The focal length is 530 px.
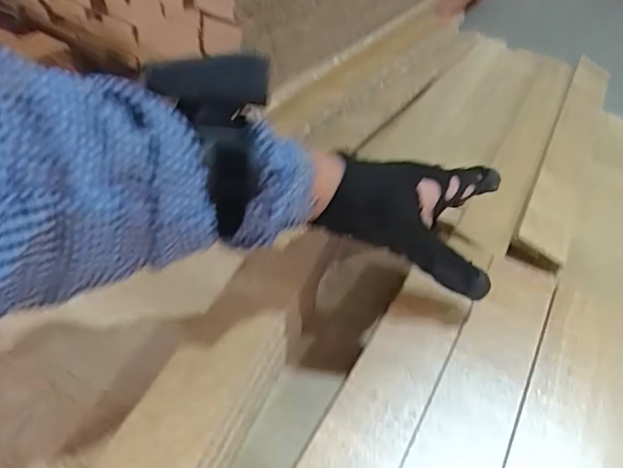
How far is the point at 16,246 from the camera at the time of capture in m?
0.227

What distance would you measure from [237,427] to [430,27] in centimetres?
73.3

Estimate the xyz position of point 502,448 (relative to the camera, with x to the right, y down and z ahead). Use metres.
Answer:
(0.110, 0.123, 0.306)

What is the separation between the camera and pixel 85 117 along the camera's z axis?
9.56 inches

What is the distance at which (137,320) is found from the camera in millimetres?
409

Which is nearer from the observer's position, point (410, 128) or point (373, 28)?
point (410, 128)

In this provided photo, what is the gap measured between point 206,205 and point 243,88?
7.5 cm

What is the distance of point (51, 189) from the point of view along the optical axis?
22.8 centimetres

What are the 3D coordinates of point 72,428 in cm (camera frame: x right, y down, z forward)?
(-15.5, 12.6, 34.1)

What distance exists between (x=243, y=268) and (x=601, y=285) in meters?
0.287

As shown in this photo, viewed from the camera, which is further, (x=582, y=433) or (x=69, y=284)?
(x=582, y=433)

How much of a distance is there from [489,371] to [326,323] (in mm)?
133

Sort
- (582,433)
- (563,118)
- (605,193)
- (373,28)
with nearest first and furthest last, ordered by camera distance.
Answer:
(582,433) < (605,193) < (563,118) < (373,28)

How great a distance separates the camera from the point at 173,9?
0.493 m

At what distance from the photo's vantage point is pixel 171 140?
257 mm

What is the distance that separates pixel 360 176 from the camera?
345 mm

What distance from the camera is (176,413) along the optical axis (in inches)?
11.88

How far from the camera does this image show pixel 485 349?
35.4 cm

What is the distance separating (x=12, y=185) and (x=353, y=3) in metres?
0.494

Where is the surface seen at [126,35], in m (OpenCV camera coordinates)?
(-0.206, -0.221, 0.580)

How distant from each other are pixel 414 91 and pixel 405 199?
34.5 centimetres

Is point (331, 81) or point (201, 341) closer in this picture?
point (201, 341)

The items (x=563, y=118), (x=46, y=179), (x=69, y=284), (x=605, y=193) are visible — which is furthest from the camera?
(x=563, y=118)
